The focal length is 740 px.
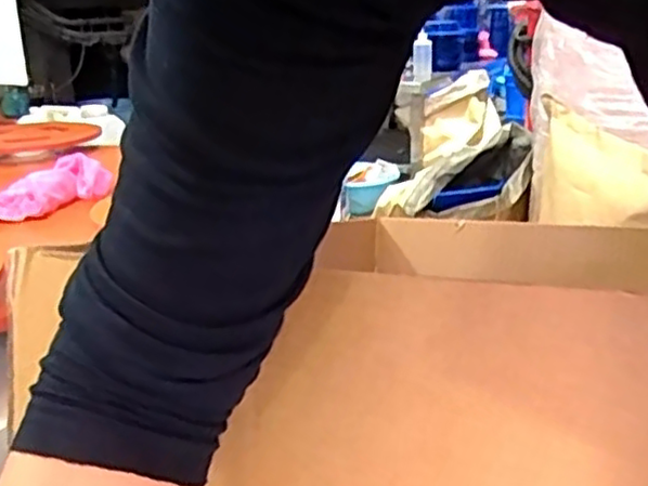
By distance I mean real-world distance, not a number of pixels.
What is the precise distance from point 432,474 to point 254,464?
90 millimetres

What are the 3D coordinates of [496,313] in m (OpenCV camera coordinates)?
(0.071, 0.029, 0.307)

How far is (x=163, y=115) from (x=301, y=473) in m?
0.186

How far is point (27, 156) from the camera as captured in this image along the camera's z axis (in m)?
1.270

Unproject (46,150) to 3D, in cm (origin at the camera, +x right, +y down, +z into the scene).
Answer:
(-48.8, -16.2, 129.0)

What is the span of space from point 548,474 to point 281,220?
0.484 ft

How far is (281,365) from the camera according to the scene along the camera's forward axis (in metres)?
0.347

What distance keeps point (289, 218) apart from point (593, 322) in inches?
4.93

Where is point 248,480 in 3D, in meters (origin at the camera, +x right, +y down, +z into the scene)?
(-0.036, 0.115, 0.358)

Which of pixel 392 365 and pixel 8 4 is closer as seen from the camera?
pixel 392 365

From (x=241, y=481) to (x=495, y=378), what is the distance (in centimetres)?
13.7

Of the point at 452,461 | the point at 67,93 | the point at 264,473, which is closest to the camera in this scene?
the point at 452,461

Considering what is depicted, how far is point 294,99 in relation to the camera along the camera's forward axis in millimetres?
234

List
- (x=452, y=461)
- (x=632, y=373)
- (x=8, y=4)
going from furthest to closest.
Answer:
(x=8, y=4)
(x=452, y=461)
(x=632, y=373)

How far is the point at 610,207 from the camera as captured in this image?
137.5 cm

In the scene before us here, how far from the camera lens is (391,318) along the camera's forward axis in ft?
1.068

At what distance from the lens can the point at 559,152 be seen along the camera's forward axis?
146.8 centimetres

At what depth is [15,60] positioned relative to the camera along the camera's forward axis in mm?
1333

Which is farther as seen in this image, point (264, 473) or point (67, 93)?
point (67, 93)

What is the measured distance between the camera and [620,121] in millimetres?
1584

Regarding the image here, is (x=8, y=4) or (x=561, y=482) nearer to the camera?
(x=561, y=482)

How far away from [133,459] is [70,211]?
730 mm

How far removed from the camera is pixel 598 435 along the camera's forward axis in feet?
0.945
